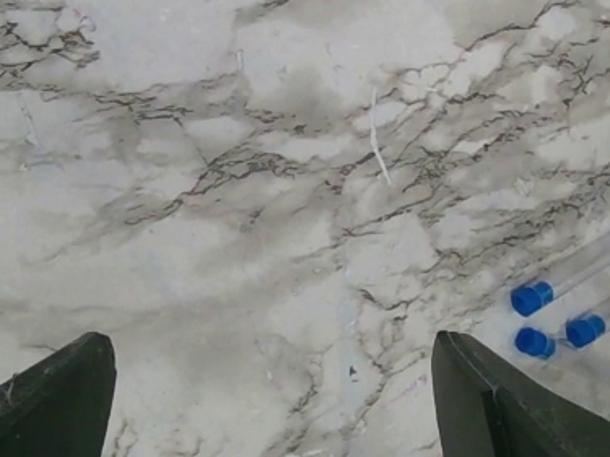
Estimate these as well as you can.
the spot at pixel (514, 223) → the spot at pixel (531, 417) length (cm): 24
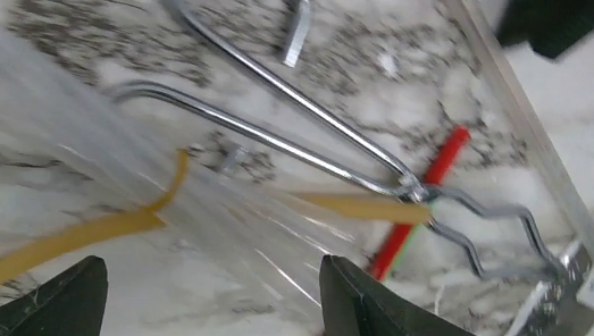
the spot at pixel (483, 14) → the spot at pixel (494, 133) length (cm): 5
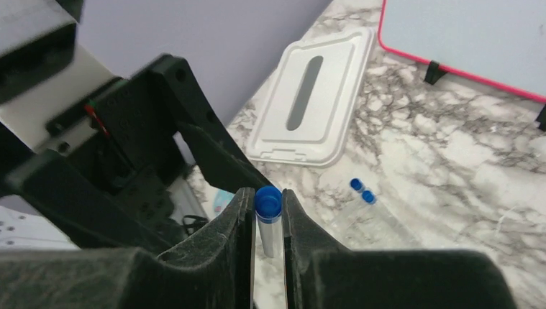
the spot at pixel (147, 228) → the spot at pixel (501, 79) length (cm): 42
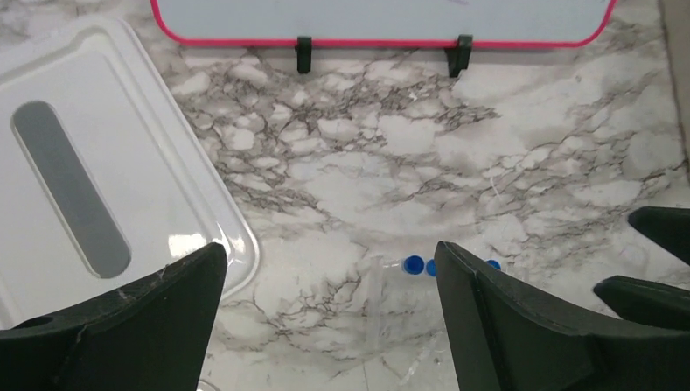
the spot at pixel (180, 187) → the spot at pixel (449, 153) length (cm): 25
